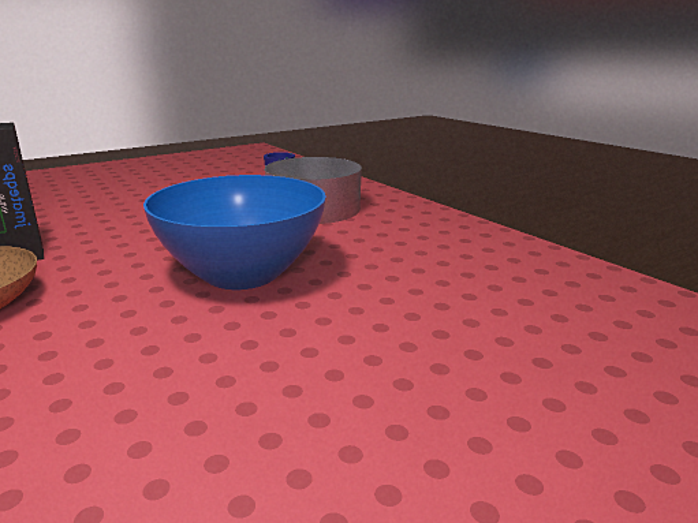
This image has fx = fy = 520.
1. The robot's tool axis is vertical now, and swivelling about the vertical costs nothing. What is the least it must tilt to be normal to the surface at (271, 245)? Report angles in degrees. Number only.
69
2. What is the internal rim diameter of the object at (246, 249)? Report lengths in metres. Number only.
0.163
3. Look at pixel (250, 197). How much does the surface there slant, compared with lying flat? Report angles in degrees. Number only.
68
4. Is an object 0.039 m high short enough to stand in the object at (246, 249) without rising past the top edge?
Yes
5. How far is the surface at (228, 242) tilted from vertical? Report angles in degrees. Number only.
15
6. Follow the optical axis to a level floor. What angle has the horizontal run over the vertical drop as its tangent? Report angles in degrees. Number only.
67
